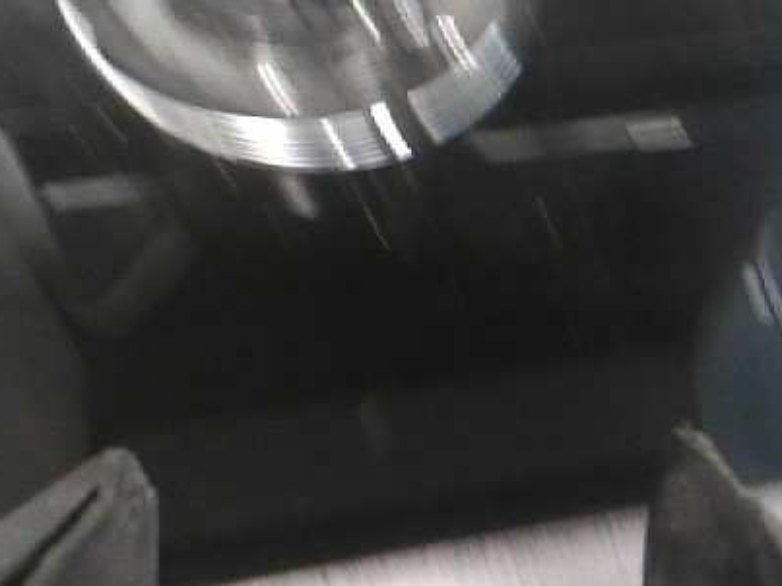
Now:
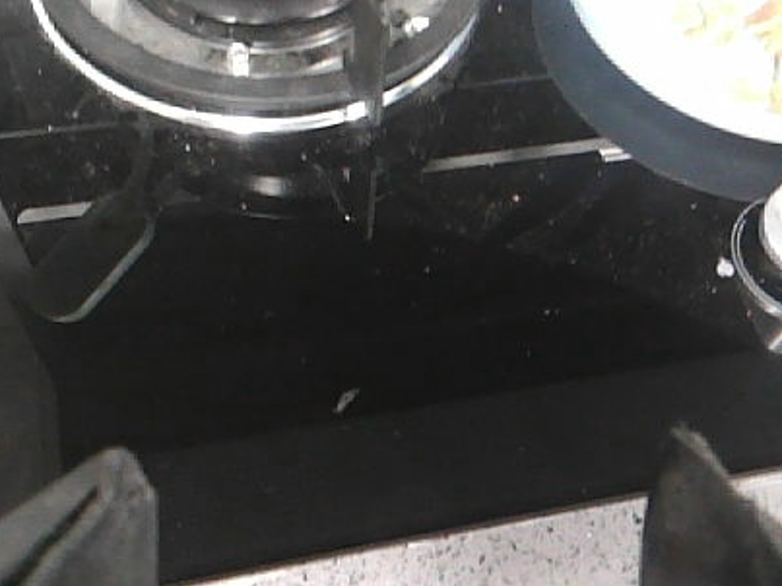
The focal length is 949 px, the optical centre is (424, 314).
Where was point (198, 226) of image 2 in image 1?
[223, 228]
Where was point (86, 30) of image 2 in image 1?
[111, 31]
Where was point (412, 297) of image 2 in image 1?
[433, 301]
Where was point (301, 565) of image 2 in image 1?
[322, 570]
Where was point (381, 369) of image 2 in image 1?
[401, 373]
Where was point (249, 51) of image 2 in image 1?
[272, 52]
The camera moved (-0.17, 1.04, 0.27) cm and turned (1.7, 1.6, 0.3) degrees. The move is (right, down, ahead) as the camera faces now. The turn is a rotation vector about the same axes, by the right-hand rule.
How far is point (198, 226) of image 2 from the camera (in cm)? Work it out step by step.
Same point in image 1: (223, 228)
Lens distortion: small
With the camera's turn undone = (223, 228) rotated by (-1.7, -1.6, -0.3) degrees = (195, 257)
Disparity in y = 257 - 226 = 31 px
Pixels from centre = 257 - 314 = -57 px
Depth = (focal length × move down - pixels from centre × move ahead) / disparity = (949 × 1.04 - (-57) × 0.27) / 31 = (986.96 - (-15.39)) / 31 = 1002.35 / 31 = 32.3 cm
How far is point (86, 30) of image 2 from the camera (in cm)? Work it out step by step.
Same point in image 1: (111, 31)
Lens distortion: small
With the camera's turn undone = (111, 31) rotated by (-1.7, -1.6, -0.3) degrees = (83, 61)
Disparity in y = 61 - 30 = 31 px
Pixels from centre = 61 - 314 = -253 px
Depth = (focal length × move down - pixels from centre × move ahead) / disparity = (949 × 1.04 - (-253) × 0.27) / 31 = (986.96 - (-68.31)) / 31 = 1055.27 / 31 = 34.0 cm
